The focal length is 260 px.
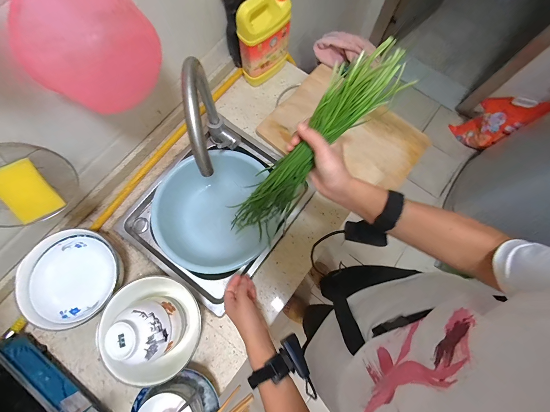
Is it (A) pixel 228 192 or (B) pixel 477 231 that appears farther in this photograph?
(A) pixel 228 192

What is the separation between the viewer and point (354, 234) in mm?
441

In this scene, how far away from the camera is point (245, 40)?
626 millimetres

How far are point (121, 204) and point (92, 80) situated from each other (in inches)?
14.96

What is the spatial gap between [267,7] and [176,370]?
2.698ft

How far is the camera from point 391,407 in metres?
0.227

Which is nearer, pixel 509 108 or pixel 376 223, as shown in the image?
pixel 376 223

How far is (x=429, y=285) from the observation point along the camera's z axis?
471 mm

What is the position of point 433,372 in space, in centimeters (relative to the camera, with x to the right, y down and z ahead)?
(14.9, 15.6, 24.1)

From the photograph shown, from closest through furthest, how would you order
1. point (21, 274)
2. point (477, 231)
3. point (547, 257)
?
point (547, 257) → point (477, 231) → point (21, 274)

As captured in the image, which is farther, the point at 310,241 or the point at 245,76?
the point at 245,76

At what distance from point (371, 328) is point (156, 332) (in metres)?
0.371

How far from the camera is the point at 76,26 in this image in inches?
12.60

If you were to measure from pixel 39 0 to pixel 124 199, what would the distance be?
453 mm

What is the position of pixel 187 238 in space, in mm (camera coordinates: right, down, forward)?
(-233, 87, 686)

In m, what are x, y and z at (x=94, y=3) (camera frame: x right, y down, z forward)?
(-0.228, -0.256, 0.323)

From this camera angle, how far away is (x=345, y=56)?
999 mm

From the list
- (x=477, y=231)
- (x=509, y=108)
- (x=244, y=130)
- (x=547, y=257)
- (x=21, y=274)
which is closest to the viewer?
(x=547, y=257)

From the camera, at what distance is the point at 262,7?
586 mm

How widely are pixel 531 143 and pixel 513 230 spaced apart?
0.415m

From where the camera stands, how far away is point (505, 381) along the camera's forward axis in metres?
0.199

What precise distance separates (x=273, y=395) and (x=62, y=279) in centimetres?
50.5

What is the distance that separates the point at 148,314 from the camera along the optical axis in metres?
0.470
